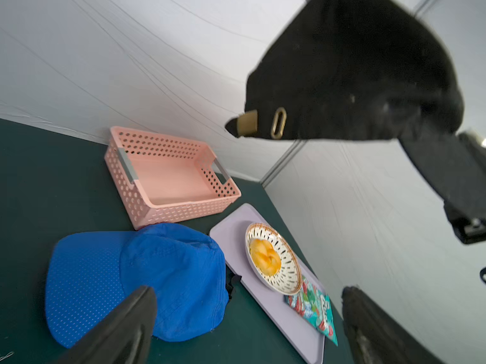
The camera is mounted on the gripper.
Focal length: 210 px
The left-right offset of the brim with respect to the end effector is 210 millimeters to the left.
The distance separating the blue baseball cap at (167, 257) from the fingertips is 277 millimeters.
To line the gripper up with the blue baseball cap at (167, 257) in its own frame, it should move 125 millimeters to the left and 167 millimeters down.
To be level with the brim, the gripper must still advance 121 millimeters.
